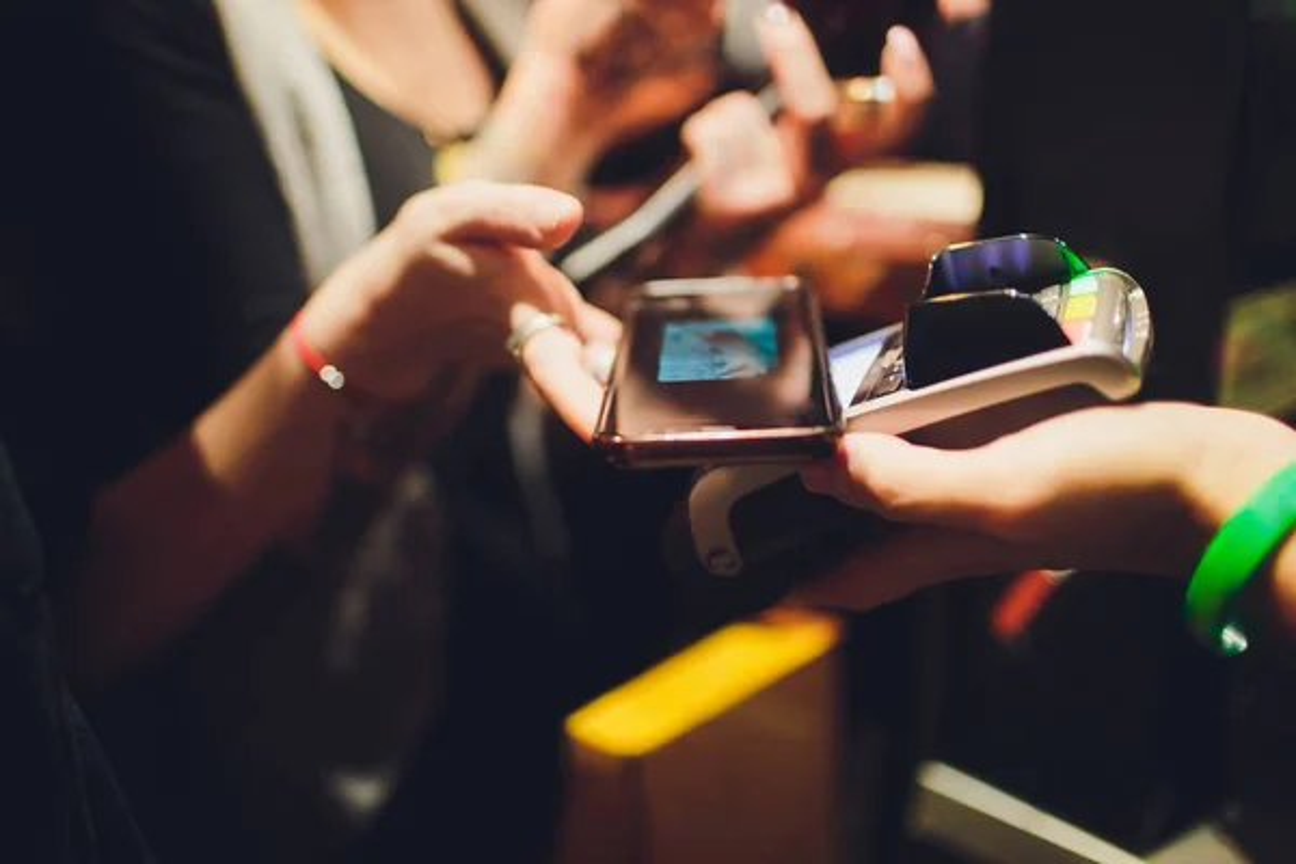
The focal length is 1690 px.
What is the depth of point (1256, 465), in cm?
49.8
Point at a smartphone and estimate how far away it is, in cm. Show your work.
Location: (720, 376)
Edge pixels: (603, 398), (826, 357)
Size in the image = √((826 − 603)² + (398 − 357)²) = 227 px
Actual size ≈ 7.5 cm
Depth = focal length × actual size / size in the image = 1690 × 7.5 / 227 = 55.8 cm
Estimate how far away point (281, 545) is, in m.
0.693
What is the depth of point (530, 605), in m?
0.793
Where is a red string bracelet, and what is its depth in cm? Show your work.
Location: (314, 357)
Edge pixels: (290, 322), (338, 389)
Size in the image = √((338 − 290)² + (389 − 322)²) = 82 px
Actual size ≈ 3.1 cm
Depth = focal length × actual size / size in the image = 1690 × 3.1 / 82 = 63.9 cm
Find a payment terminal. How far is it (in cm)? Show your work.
Location: (929, 400)
Edge pixels: (675, 573), (1119, 271)
Size in the image = √((1119 − 675)² + (573 − 271)²) = 537 px
Actual size ≈ 16.3 cm
Depth = focal length × actual size / size in the image = 1690 × 16.3 / 537 = 51.3 cm
